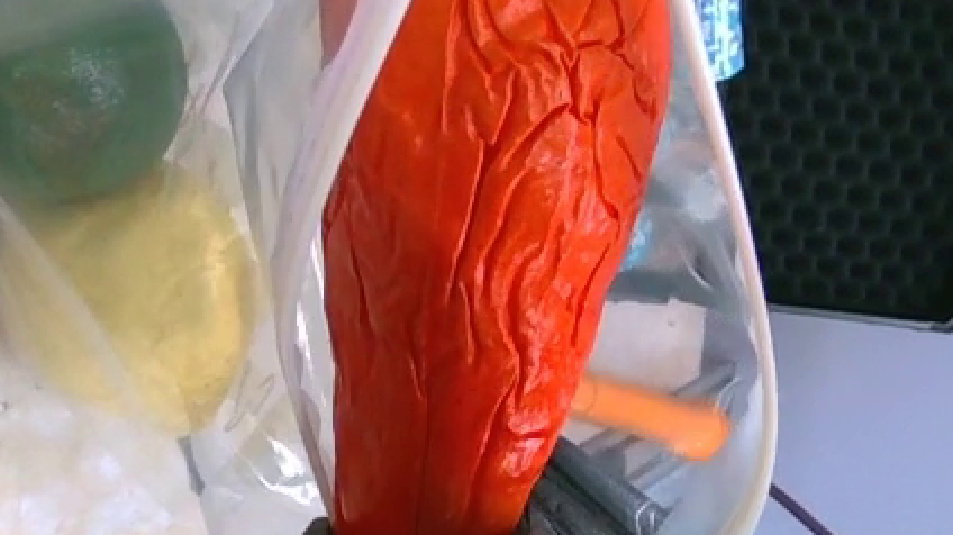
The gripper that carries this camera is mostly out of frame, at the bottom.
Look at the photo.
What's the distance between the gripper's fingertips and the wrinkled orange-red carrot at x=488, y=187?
Around 66 millimetres to the wrinkled orange-red carrot at x=488, y=187.
